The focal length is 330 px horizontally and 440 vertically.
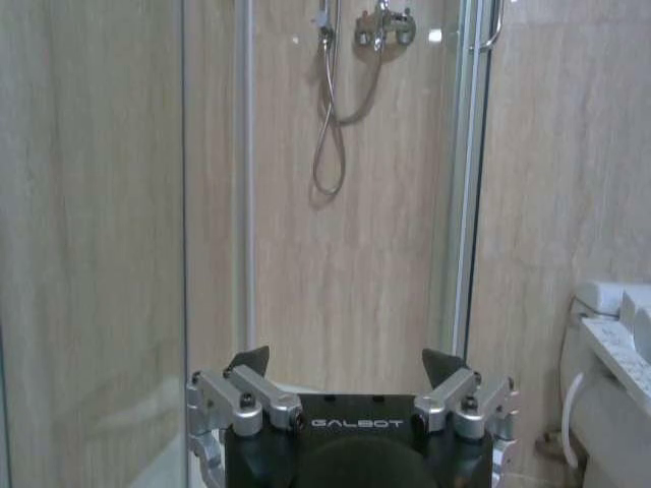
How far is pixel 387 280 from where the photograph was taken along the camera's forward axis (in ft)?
3.758

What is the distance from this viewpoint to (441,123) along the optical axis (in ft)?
3.563

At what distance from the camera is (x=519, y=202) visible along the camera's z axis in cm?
106.4

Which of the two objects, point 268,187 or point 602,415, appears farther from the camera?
point 268,187

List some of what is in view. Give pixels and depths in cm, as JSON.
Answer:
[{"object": "mixer tap", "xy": [385, 25], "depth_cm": 104.5}, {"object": "shower hose", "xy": [331, 112], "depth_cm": 115.2}]

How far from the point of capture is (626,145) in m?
0.990

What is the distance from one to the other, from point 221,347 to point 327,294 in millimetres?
423

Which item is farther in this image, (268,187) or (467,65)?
(268,187)

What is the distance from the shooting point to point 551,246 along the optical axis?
104.9cm

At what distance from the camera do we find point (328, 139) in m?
1.160

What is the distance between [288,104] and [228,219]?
382 millimetres

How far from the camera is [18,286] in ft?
1.744

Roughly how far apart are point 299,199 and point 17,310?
2.618 feet

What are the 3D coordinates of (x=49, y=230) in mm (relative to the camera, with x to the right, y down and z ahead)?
(-449, -22, 538)

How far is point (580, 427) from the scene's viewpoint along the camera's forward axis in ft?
3.036

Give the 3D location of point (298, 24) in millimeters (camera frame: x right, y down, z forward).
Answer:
(-97, -585, 1154)

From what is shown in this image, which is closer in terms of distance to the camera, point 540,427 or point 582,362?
point 582,362

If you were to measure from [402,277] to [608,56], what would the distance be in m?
0.791
